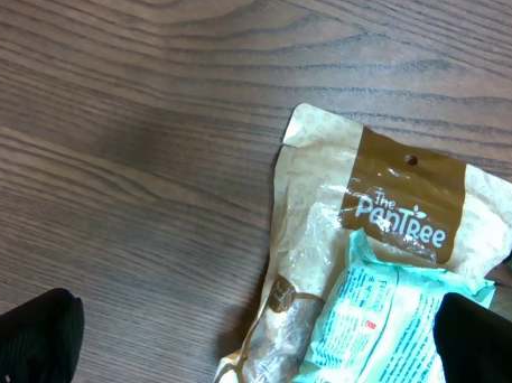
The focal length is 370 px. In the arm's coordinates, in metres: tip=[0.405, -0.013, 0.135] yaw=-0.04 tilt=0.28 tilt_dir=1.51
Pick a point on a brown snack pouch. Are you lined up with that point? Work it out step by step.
Brown snack pouch: at (398, 214)
Where the gripper would land: (250, 196)
Offset right in the image ≈ 0.084 m
Offset up in the image ≈ -0.004 m
Image right, in the arm's axes = (cos(yaw), sin(yaw)) = (cos(-0.04), sin(-0.04)) = (0.999, -0.040)
Image up, in the arm's axes = (-sin(yaw), cos(yaw)) = (0.040, 0.999)
Move = offset right × image right + offset up × image up = 0.084 × (0.999, -0.040) + (-0.004) × (0.040, 0.999) = (0.084, -0.007) m
Goal = tip + move = (0.405, -0.013) + (0.084, -0.007) = (0.489, -0.020) m
Distance to move = √(0.084² + (-0.007)²) = 0.084 m
Lined up (within 0.02 m)? 0.084 ≥ 0.02, so no
